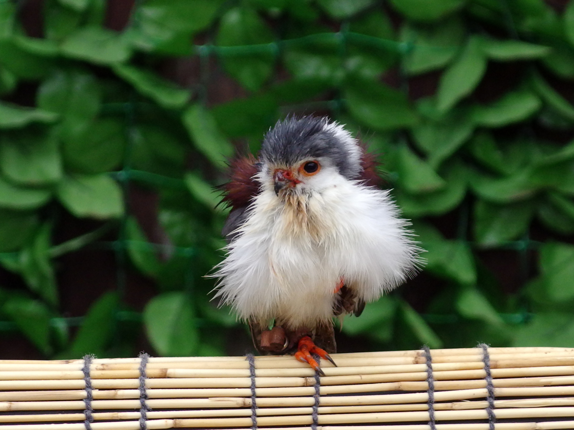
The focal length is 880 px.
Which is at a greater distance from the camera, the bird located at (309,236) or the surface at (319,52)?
surface at (319,52)
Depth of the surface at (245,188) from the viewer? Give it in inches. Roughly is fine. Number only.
21
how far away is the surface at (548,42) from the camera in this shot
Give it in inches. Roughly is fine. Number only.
28
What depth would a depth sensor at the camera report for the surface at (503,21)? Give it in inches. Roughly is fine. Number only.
28
